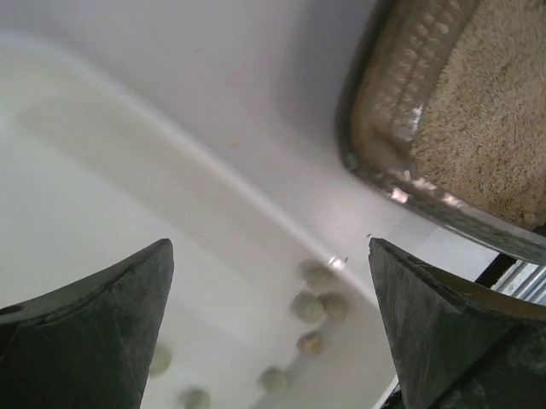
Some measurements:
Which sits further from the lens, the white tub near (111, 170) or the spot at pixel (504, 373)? white tub near (111, 170)
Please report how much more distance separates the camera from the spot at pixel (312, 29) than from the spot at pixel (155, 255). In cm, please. 18.2
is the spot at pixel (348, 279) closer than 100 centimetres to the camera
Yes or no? Yes
